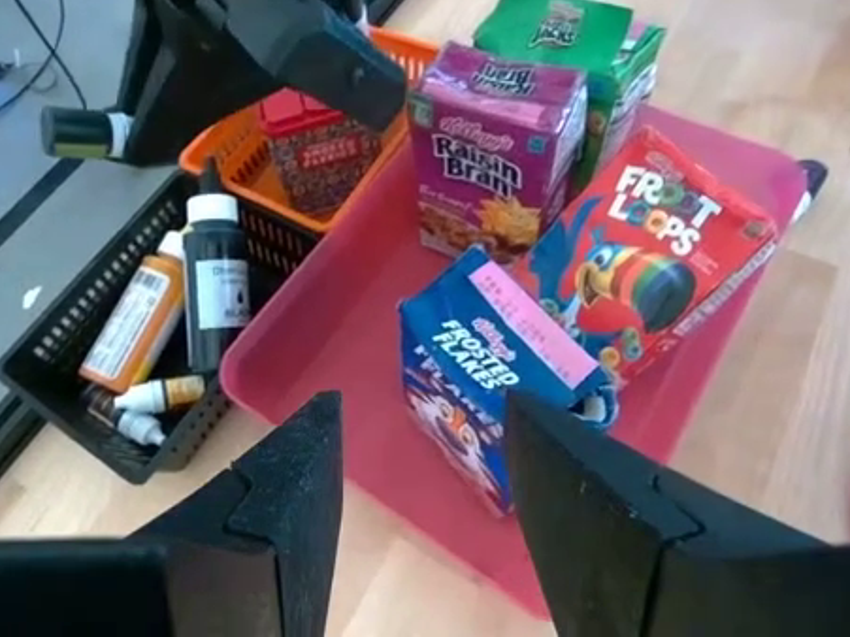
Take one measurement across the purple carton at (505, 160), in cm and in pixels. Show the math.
True size ≈ 7.5 cm
Endpoints: (411, 140), (566, 174)
Size in the image = √((566 - 411)² + (174 - 140)²) = 159 px
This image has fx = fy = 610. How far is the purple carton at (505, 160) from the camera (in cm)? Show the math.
Distance = focal length · true size / size in the image = 610 · 7.5 / 159 = 28.8 cm
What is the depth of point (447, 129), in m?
0.28
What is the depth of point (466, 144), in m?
0.28
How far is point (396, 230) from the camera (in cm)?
36.1
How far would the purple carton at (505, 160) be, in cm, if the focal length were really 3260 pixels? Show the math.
Distance = focal length · true size / size in the image = 3260 · 7.5 / 159 = 153.8 cm
